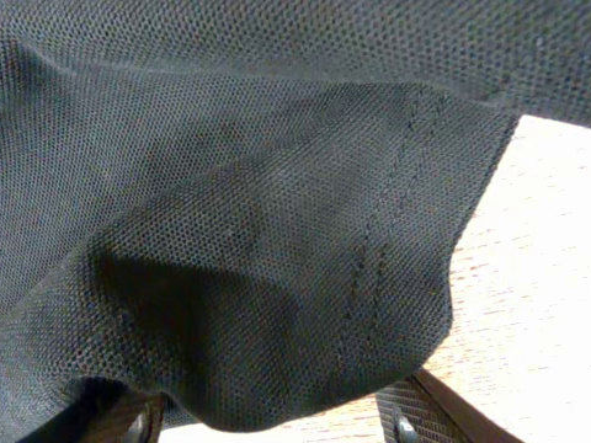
Relative to the end effector, the dark fabric seen at 190,171 falls on the left.
In the tool frame, the up-or-down offset from the tool line to the dark fabric seen at 190,171 is 1.8 inches up.
In the pointing direction, the distance still to close between the jaws and the dark fabric seen at 190,171 is 0.4 inches.
